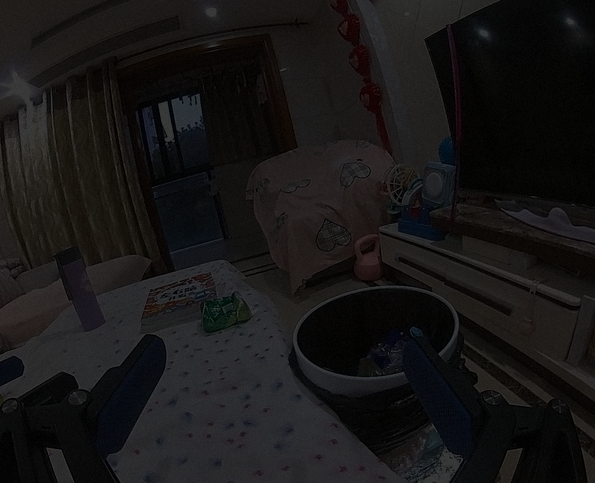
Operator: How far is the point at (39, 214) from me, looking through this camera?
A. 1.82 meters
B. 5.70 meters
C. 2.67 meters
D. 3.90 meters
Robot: A
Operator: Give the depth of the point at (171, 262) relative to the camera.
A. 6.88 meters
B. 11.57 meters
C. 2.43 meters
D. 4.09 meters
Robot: C
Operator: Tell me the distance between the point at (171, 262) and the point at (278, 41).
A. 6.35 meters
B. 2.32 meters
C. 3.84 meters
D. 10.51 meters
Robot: B
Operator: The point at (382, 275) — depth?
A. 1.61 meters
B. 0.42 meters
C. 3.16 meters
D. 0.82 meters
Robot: A
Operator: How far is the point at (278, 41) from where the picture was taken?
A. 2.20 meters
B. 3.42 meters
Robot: A
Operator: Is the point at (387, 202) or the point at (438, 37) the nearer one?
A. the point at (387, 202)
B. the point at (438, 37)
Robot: B
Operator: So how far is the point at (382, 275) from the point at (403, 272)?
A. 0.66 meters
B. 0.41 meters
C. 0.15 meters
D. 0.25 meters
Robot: D
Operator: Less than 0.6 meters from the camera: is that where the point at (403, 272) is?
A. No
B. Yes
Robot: A
